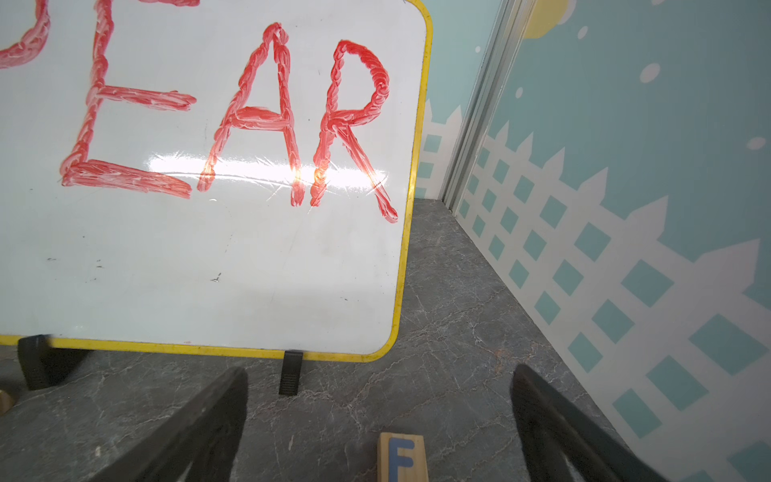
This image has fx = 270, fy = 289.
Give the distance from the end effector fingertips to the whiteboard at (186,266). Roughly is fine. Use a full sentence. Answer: From the end effector fingertips to the whiteboard at (186,266) it is 18 centimeters.
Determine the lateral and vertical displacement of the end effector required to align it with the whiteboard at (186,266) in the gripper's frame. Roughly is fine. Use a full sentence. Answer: The sideways and vertical offset from the gripper's axis to the whiteboard at (186,266) is 14 centimeters to the left and 2 centimeters down.
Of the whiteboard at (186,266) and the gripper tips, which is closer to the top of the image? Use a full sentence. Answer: The whiteboard at (186,266) is nearer the top of the image than the gripper tips.
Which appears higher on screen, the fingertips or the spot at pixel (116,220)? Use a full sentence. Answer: In the photo, the spot at pixel (116,220) appears higher than the fingertips.
